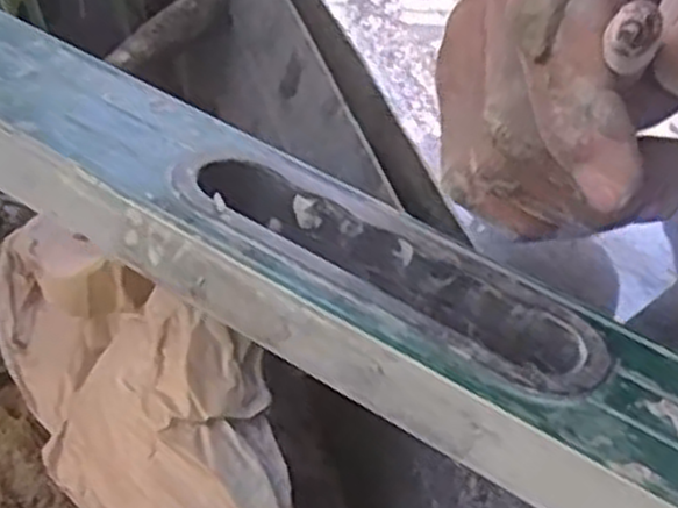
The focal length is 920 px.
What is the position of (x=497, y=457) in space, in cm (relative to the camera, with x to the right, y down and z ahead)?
(3.6, 4.8, 21.6)

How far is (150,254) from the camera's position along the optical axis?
244 mm

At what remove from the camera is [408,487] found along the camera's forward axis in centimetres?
33.6

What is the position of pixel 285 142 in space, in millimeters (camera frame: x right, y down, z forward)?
(-32, -60, 516)

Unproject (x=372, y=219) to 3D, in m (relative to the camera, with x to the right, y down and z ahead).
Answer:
(0.008, -0.009, 0.261)

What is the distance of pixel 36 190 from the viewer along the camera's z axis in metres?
0.251

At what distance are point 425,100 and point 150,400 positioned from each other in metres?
0.194

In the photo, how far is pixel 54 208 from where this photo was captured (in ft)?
0.829

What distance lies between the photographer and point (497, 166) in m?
0.254

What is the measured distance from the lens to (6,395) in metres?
0.378

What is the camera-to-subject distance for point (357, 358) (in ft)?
0.738

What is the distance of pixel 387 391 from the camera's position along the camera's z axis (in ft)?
0.734

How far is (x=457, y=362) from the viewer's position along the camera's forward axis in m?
0.220
